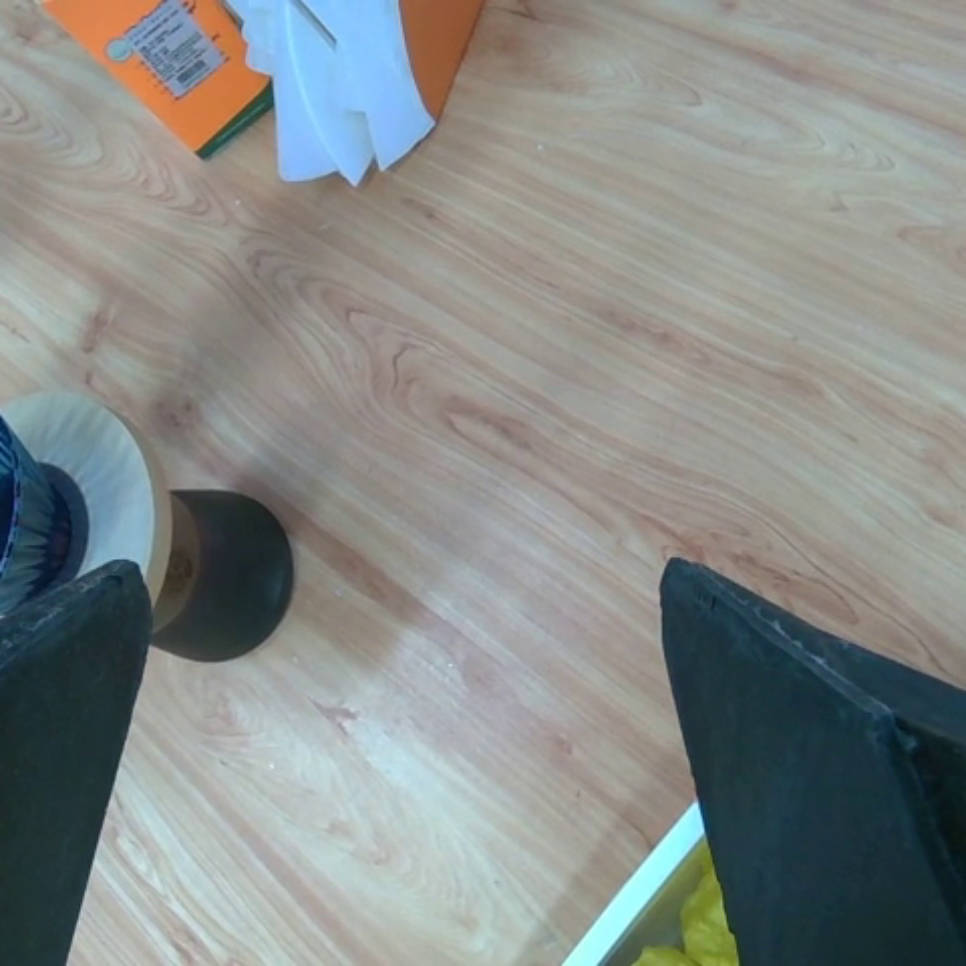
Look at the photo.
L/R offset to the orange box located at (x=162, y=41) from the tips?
122 millimeters to the left

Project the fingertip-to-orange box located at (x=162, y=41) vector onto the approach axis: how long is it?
378 millimeters

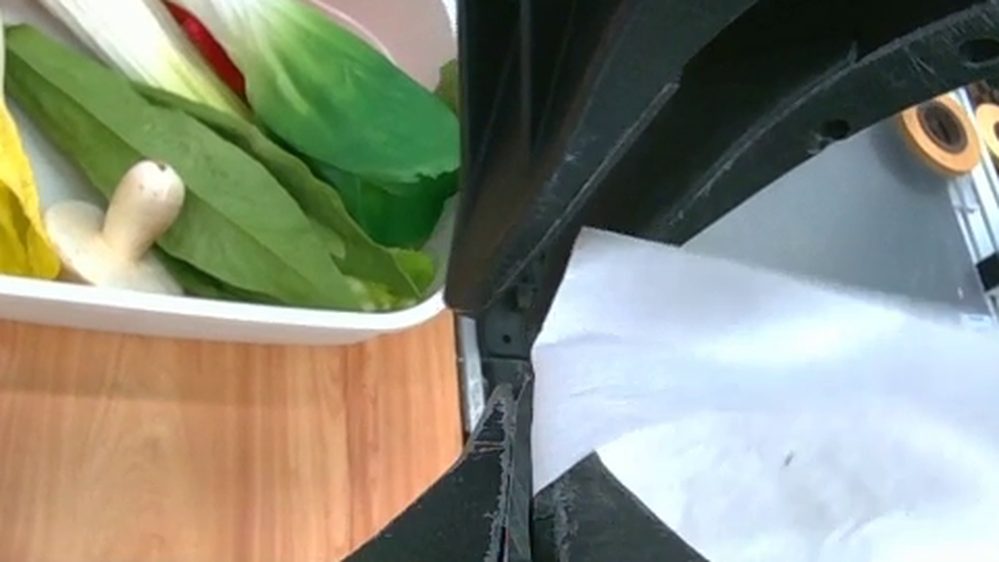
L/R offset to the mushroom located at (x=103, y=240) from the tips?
215 millimeters to the left

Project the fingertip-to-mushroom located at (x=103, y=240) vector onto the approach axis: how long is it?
221 millimeters

